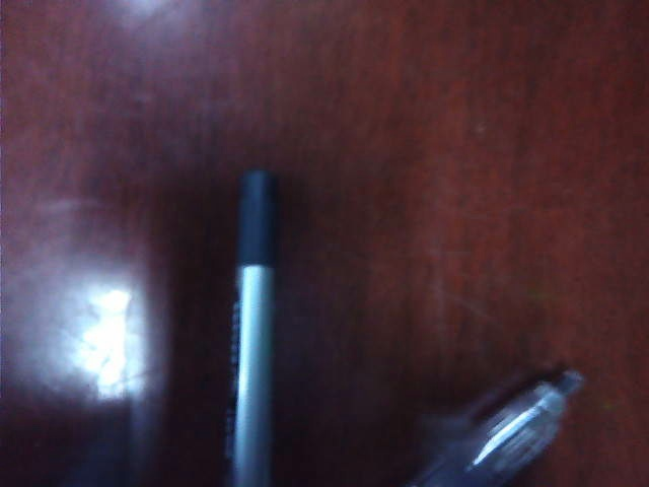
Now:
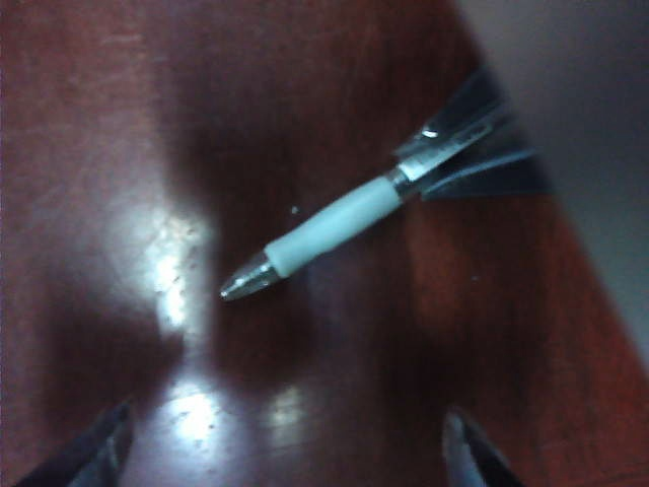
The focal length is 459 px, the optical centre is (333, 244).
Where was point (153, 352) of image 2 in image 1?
out of view
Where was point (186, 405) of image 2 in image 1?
out of view
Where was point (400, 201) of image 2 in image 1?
moved
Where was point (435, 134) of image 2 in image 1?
moved
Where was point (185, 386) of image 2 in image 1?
out of view
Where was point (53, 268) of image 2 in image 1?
out of view
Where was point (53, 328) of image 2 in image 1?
out of view
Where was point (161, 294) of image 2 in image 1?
out of view
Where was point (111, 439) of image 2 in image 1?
on the gripper
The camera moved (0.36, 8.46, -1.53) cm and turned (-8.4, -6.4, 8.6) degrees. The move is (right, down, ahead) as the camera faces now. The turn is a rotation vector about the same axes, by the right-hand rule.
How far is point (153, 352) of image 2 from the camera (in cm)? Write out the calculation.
In image 1: out of view, so can't triangulate
Estimated depth ≈ 13.2 cm
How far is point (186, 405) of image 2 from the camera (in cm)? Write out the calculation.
In image 1: out of view, so can't triangulate
Estimated depth ≈ 13.4 cm
